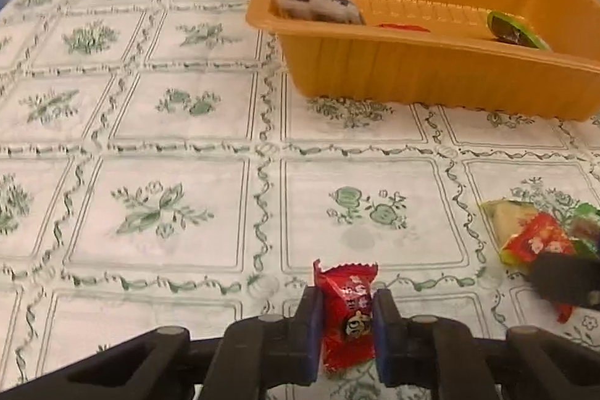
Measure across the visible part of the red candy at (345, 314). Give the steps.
Physical size ≈ 3.7 cm
Edge pixels: (345, 264), (345, 370)
Size in pixels = 370 - 264 = 106 px
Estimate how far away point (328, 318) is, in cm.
14.5
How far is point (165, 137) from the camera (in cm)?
24.1
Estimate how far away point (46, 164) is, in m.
0.215
